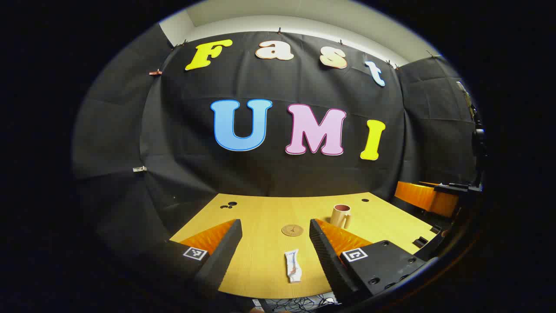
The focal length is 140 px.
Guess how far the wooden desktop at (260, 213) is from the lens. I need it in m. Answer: About 0.621 meters.
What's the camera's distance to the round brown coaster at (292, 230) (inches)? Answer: About 19.3 inches.
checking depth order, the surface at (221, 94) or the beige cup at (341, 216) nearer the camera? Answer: The beige cup at (341, 216).
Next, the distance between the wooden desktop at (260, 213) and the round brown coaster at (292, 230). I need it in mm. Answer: About 192 millimeters.
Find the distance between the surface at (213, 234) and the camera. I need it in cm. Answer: About 10.1 centimeters.
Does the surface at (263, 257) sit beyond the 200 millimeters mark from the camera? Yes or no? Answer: Yes.
